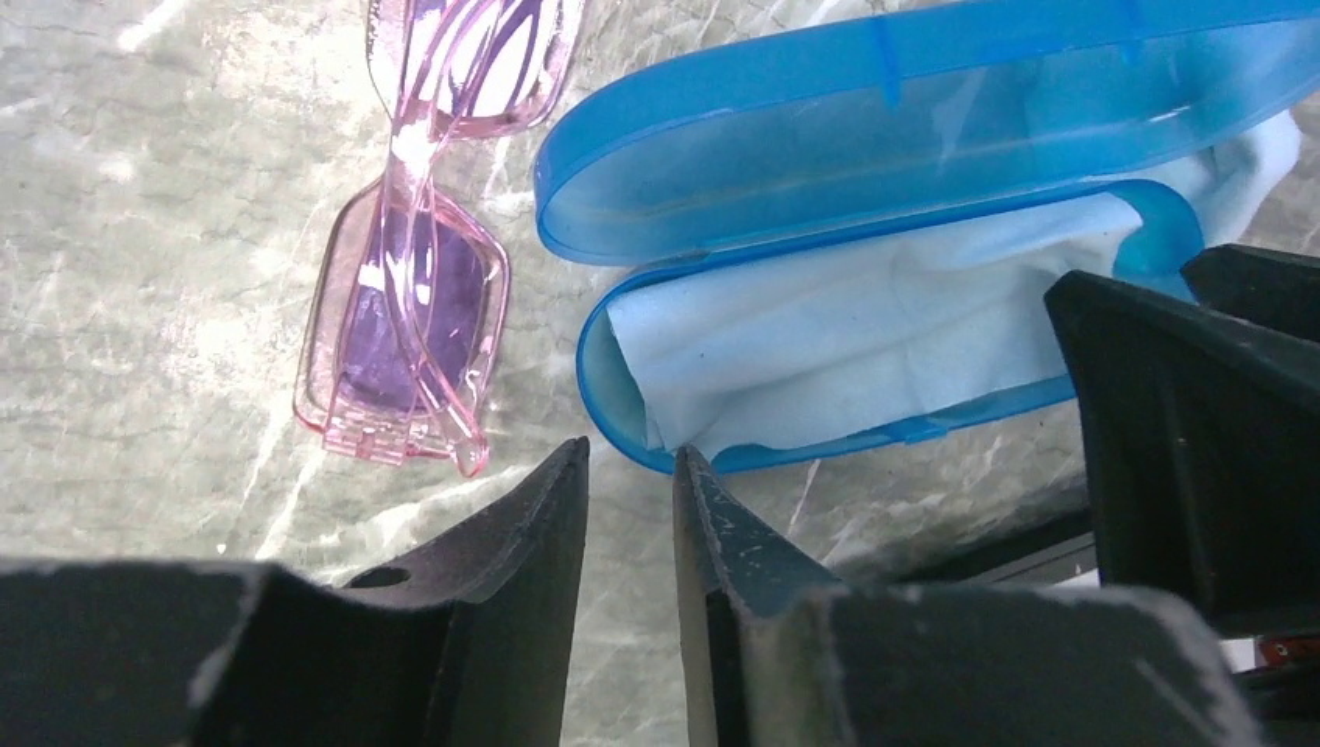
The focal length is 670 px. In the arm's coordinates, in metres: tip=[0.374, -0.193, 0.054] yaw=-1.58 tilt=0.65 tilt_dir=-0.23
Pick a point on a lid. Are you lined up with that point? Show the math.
Lid: at (867, 123)
Spot straight below the gripper: (618, 421)
Error right in the picture ≈ 0.059 m
Error up in the picture ≈ 0.074 m
Picture right, in the arm's axes = (cos(yaw), sin(yaw)) = (cos(-1.58), sin(-1.58)) = (-0.009, -1.000)
Picture up, in the arm's axes = (-sin(yaw), cos(yaw)) = (1.000, -0.009)
Move = error right × picture right + error up × picture up = 0.059 × (-0.009, -1.000) + 0.074 × (1.000, -0.009) = (0.073, -0.060) m
Target = tip + move = (0.374, -0.193) + (0.073, -0.060) = (0.447, -0.253) m
Length of the move = √(0.073² + (-0.060)²) = 0.094 m
Lined up (within 0.02 m)? 0.094 ≥ 0.02, so no
